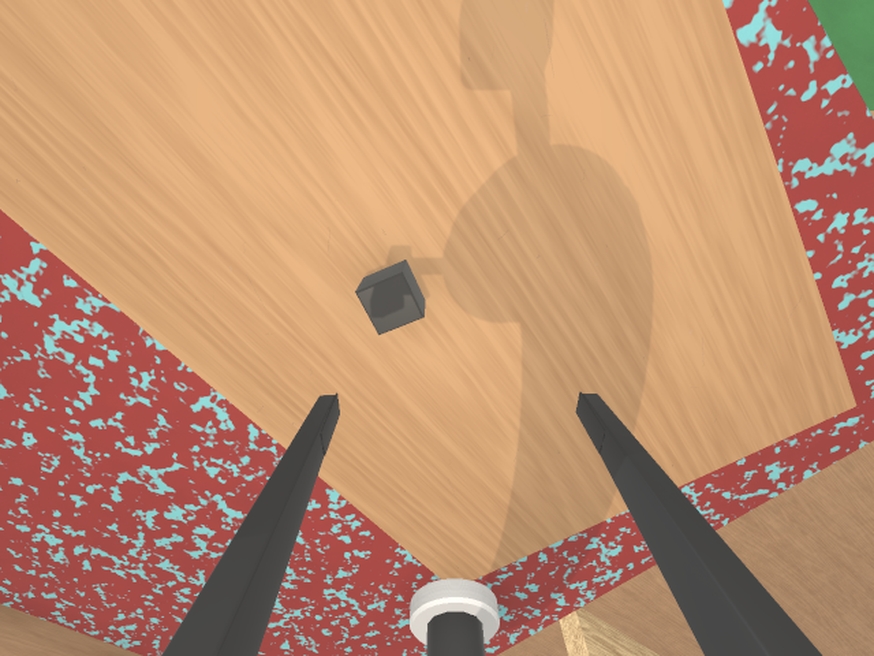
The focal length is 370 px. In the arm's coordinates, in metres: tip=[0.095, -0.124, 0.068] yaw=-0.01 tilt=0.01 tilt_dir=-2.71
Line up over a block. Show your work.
Block: pixel (391, 297)
Where the gripper would land: (449, 303)
Offset right in the image ~ -0.034 m
Offset up in the image ~ 0.016 m
Image right, in the arm's axes = (cos(yaw), sin(yaw)) = (cos(-0.01), sin(-0.01)) = (1.000, -0.010)
Image up, in the arm's axes = (-sin(yaw), cos(yaw)) = (0.010, 1.000)
Move = offset right * image right + offset up * image up = -0.034 * (1.000, -0.010) + 0.016 * (0.010, 1.000) = (-0.034, 0.016) m
Goal = tip + move = (0.095, -0.124) + (-0.034, 0.016) = (0.061, -0.108) m
Length of the move = sqrt((-0.034)**2 + 0.016**2) = 0.038 m
Already lined up (within 0.02 m)? 0.038 >= 0.02, so no
